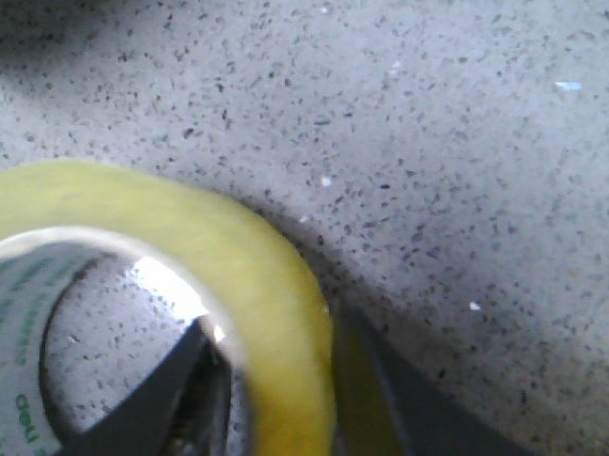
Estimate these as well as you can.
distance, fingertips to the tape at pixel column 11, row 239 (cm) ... 6.6
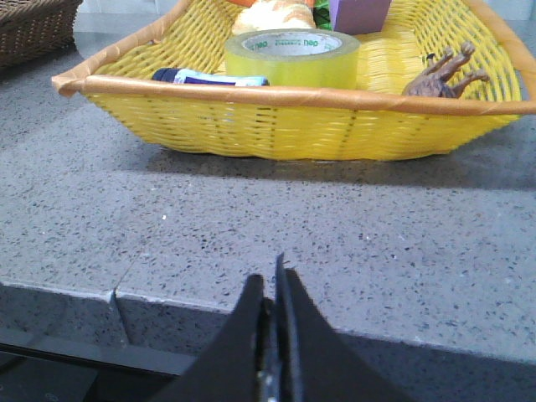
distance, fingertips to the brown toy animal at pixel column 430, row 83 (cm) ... 21.9
